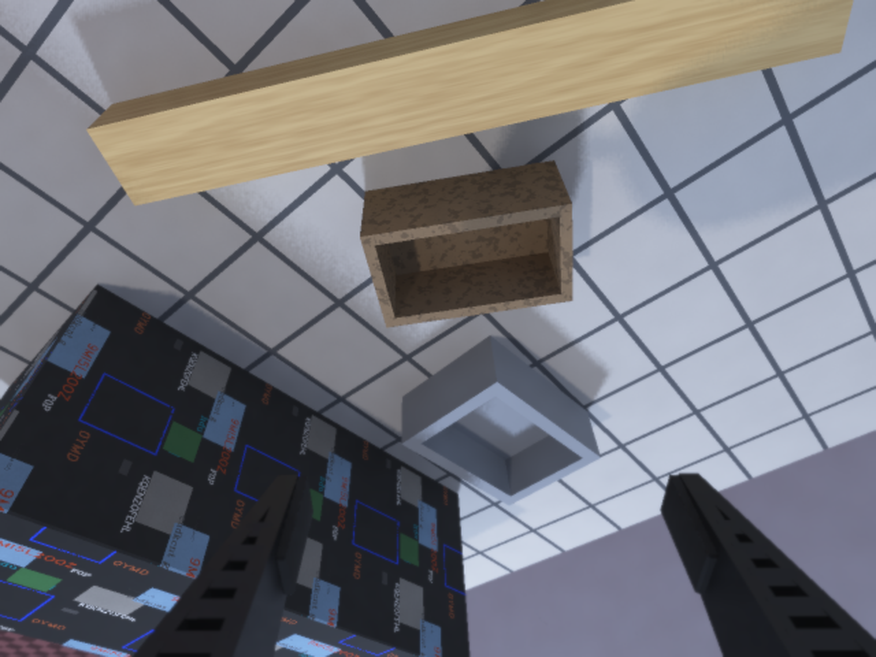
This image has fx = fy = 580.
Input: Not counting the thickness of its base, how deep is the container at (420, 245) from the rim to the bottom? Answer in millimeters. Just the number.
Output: 30
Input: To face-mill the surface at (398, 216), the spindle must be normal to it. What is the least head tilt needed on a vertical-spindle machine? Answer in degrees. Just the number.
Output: 90
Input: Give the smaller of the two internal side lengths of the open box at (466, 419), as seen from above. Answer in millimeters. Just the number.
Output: 51
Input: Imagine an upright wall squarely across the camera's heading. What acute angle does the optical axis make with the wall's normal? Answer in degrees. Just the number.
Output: 48
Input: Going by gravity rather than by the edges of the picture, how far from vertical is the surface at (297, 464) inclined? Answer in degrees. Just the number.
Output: 0
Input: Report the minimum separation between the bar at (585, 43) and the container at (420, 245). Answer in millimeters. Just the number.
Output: 25
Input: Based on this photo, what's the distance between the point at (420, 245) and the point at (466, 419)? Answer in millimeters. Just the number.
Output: 119
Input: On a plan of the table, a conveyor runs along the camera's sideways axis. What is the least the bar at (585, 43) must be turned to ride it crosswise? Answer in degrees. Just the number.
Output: 80
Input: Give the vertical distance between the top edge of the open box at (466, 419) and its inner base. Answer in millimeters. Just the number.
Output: 25
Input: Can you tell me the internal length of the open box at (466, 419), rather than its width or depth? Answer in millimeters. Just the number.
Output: 74
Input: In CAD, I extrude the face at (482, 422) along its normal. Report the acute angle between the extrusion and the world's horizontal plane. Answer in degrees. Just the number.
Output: 90
